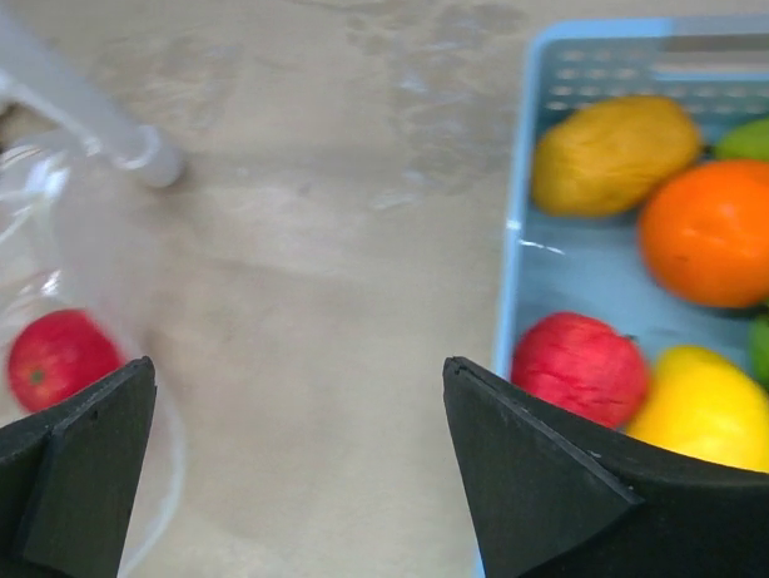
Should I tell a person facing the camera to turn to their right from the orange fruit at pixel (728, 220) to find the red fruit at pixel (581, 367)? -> Yes.
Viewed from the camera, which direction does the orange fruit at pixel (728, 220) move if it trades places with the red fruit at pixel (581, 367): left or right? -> Left.
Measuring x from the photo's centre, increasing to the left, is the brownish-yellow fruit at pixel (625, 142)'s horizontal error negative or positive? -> Negative.
